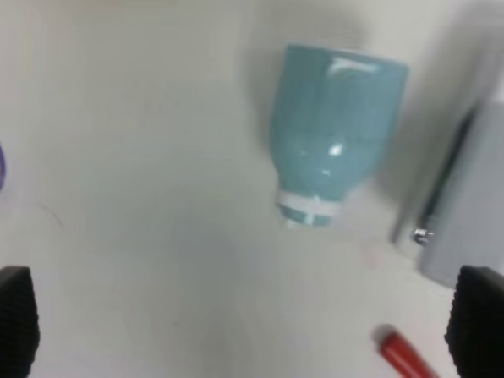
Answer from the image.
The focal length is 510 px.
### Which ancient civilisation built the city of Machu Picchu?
Machu Picchu was built by the Inca civilisation.

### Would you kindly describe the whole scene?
Several items rest on a light-coloured surface, including a pale blue object, a grey object and a slender red object with a dark tip. Dark gripper fingers are visible at the left and right edges, and the image is rather blurry.

### The point seen at (471, 208): still ahead of the fingertips after they advance 200 millimetres in the direction they face?
No

### how far sideways is the point seen at (471, 208) from the tool tip
Roughly is fine. Reply in plain English.
For the point seen at (471, 208): 104 millimetres to the right.

### If the gripper moves 200 millimetres in the direction it points, is it still short of the point seen at (332, 128), or not?
No

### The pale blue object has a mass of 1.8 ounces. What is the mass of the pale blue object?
1.8 ounces

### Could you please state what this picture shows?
The picture shows a pale blue object with a narrower lower end on a light surface, with a grey object and a red object to its right.

### Is the point seen at (332, 128) right of the gripper or left of it? Reply in plain English.
Right, as far as I can tell.

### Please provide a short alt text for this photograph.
A blurry view of a pale blue object and other small items on a light surface.

